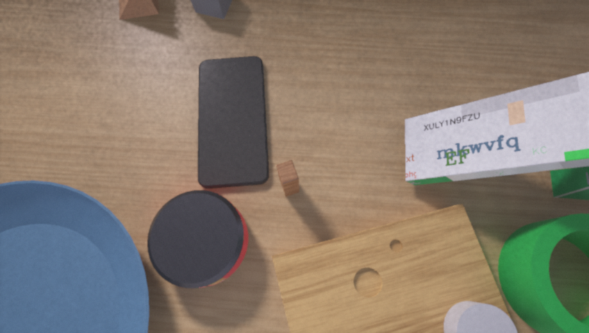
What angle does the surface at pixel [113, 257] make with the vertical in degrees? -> 59
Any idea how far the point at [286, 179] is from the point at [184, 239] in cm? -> 10.3
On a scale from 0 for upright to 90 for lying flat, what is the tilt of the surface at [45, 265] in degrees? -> 90
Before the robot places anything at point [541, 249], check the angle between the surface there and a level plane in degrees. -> 0
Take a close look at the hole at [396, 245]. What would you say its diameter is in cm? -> 1.1
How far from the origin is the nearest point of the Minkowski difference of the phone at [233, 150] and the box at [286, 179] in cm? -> 1.1
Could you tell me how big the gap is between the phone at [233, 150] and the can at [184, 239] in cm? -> 0.8
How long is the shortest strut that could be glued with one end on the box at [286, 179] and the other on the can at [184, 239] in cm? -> 4.5
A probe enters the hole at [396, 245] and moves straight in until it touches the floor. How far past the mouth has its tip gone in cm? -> 0.3
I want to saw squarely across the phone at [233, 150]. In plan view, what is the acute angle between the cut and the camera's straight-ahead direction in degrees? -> 86
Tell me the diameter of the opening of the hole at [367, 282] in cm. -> 2.5
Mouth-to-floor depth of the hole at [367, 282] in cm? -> 0.4
